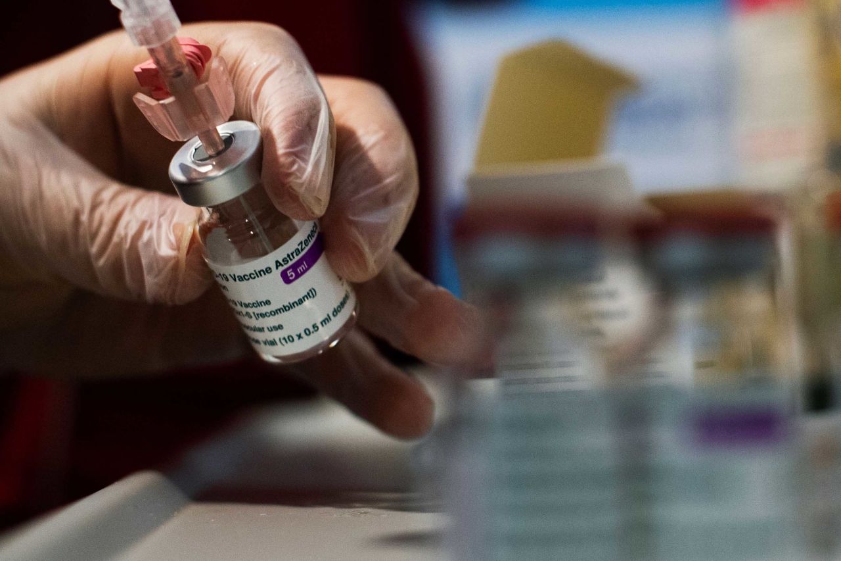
[request] What distance separates the vaccine vial @ x=261, y=252 from the camera?
(A) 0.379 m (B) 0.093 m (C) 0.149 m (D) 0.237 m
[reply] D
[request] Give the depth of the pink syringe hub relative to the camera.
(A) 0.120 m (B) 0.450 m (C) 0.062 m (D) 0.232 m
[reply] D
[request] What is the direct line distance between the pink syringe hub @ x=204, y=95 and pixel x=176, y=264?
(A) 0.042 m (B) 0.089 m (C) 0.187 m
[reply] A
[request] distance from the vial aluminum cap @ x=219, y=168 to the vaccine vial @ x=261, y=252, in metres?
[reply] 0.020 m
[request] Now determine: pixel x=569, y=303 or pixel x=176, y=264, which is farther from the camera?
(A) pixel x=569, y=303 (B) pixel x=176, y=264
[reply] B
